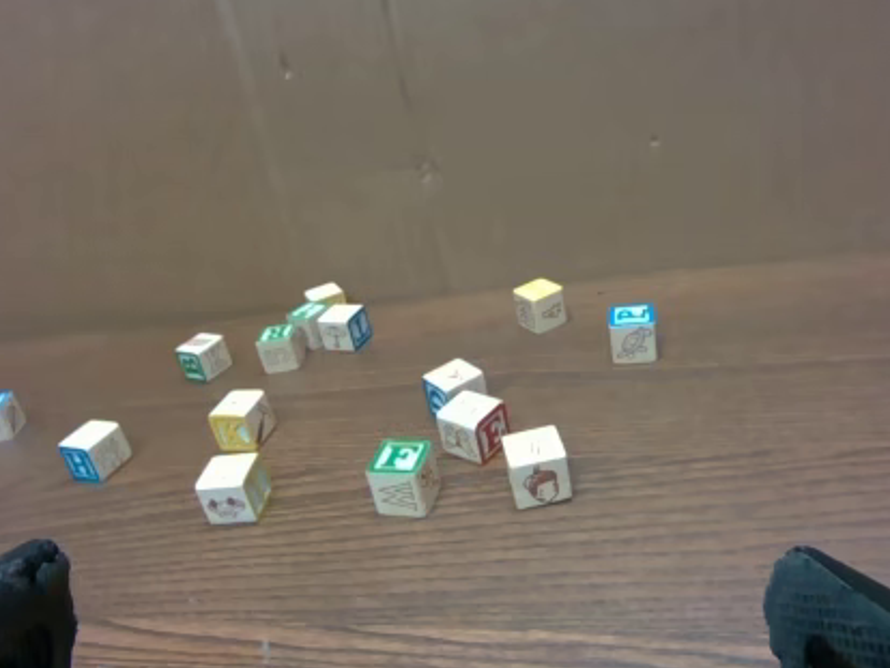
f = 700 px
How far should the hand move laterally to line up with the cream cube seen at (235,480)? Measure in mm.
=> About 118 mm to the left, I think.
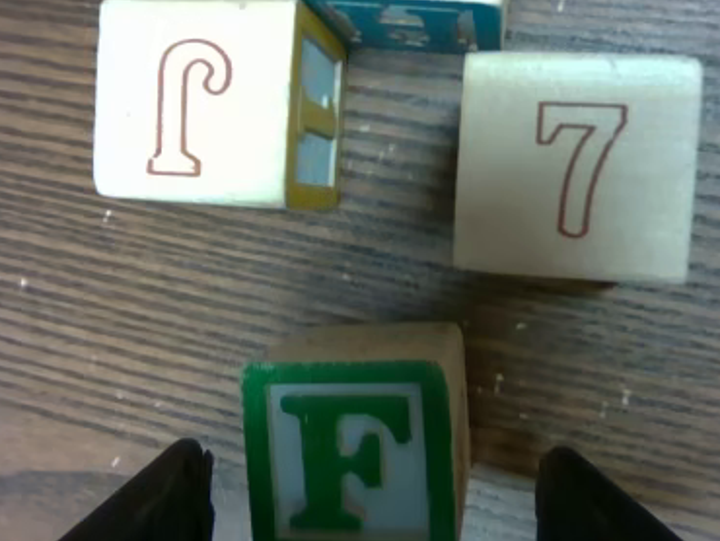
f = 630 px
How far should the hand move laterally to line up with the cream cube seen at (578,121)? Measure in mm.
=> About 25 mm to the right, I think.
